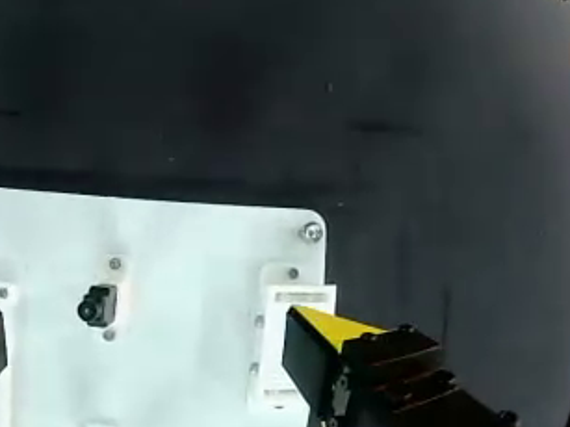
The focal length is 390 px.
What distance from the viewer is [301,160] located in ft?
0.623

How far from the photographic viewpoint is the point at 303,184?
18.8 centimetres

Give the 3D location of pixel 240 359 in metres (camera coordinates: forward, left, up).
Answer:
(0.165, 0.016, -0.064)

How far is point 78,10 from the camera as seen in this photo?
0.567ft

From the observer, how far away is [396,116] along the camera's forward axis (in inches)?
8.21

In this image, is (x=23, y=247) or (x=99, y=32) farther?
(x=99, y=32)

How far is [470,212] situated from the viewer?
0.697 feet

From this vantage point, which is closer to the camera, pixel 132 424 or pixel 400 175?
pixel 132 424

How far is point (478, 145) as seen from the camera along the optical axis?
0.728 feet

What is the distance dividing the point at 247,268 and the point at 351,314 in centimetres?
5.7

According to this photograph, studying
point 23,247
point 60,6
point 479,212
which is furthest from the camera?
point 479,212

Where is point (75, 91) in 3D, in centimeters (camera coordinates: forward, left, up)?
(16.6, 10.1, 6.0)

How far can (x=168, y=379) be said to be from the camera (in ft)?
0.511

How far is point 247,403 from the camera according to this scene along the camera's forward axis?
0.162 m

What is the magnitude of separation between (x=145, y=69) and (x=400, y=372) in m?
0.173

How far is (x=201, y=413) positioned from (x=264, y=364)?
0.132ft

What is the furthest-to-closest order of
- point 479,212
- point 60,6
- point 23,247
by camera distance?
point 479,212
point 60,6
point 23,247

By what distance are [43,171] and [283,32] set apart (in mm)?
145

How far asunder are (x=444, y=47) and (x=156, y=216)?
0.682ft

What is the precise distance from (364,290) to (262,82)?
0.375 ft

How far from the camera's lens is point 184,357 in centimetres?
15.9

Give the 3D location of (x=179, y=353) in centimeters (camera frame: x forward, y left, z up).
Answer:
(15.9, 4.2, -6.1)

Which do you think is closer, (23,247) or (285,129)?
(23,247)
